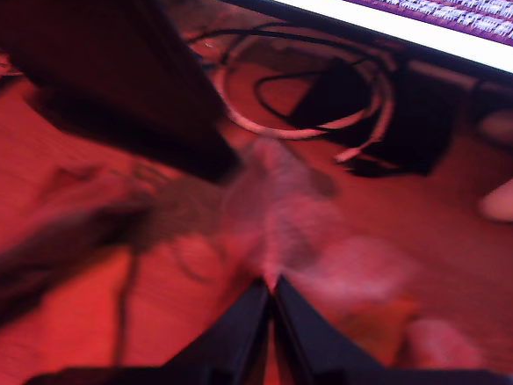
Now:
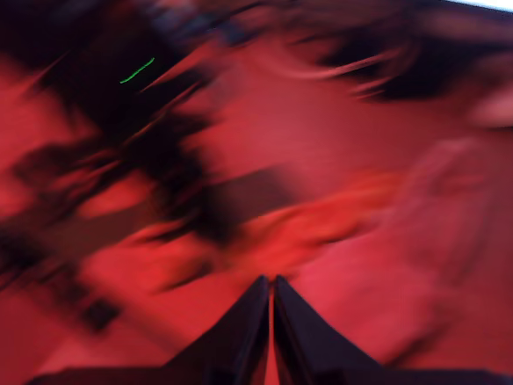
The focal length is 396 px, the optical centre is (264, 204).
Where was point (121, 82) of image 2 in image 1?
moved
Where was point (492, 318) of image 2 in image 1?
out of view
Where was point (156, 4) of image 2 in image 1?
moved
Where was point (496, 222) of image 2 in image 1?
hidden
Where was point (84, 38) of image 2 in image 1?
moved
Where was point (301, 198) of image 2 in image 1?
hidden
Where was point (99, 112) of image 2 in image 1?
moved
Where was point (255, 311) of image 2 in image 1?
on the gripper
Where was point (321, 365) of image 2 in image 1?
on the gripper
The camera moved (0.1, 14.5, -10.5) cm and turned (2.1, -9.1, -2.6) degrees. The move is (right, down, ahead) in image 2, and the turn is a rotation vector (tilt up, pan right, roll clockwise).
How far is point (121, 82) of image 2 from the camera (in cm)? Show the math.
In image 1: it moved, so can't triangulate
Depth by eye: about 26.7 cm
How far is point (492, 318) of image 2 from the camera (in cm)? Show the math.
In image 1: out of view, so can't triangulate
Depth by eye: about 32.2 cm
